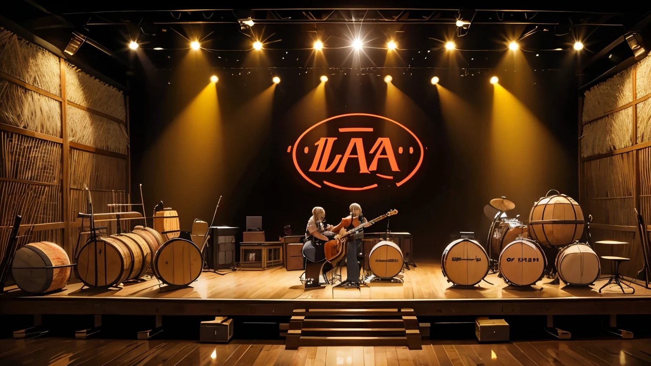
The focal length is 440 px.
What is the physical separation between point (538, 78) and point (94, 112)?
9.25m

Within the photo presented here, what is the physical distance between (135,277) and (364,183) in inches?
197

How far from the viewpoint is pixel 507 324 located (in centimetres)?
578

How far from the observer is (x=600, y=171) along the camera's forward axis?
8.73 meters

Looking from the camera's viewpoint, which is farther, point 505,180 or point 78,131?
point 505,180

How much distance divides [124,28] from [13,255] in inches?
179

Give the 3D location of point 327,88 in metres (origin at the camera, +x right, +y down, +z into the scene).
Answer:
(0.04, -2.12, 9.95)

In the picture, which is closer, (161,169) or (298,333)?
(298,333)

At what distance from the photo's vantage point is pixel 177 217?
31.1 ft

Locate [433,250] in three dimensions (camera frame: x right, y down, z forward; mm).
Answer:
(2399, 1513, 9875)

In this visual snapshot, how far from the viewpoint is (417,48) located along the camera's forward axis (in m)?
9.33

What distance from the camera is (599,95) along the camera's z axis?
8.77m

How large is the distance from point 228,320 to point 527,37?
778 centimetres

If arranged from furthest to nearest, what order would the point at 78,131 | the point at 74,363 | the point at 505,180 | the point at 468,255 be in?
1. the point at 505,180
2. the point at 78,131
3. the point at 468,255
4. the point at 74,363

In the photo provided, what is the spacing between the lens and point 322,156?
32.5 ft

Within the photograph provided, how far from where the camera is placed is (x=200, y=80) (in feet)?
32.4

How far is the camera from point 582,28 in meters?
8.28

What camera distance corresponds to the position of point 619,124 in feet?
26.5

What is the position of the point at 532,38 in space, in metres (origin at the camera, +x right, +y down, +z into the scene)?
(4.19, -2.92, 8.99)

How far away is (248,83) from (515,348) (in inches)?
291

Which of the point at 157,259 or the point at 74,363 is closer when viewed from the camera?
the point at 74,363

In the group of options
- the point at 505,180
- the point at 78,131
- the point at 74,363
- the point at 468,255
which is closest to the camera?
the point at 74,363

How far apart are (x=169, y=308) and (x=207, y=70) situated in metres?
5.69
